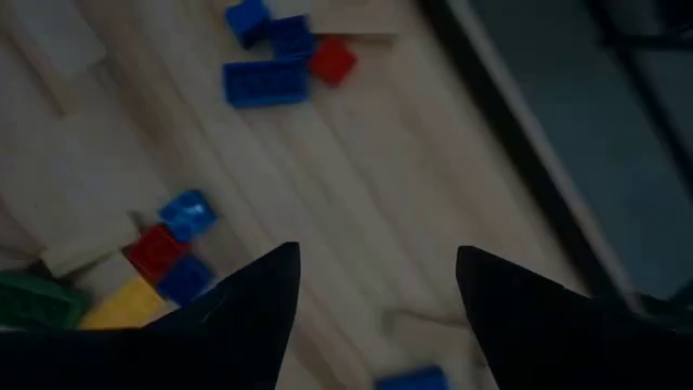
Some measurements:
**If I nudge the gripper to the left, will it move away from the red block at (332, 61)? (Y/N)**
N

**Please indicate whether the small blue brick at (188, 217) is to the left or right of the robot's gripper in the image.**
left

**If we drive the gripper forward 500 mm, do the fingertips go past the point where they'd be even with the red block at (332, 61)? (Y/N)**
Y

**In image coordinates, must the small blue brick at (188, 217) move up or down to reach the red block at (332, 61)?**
up

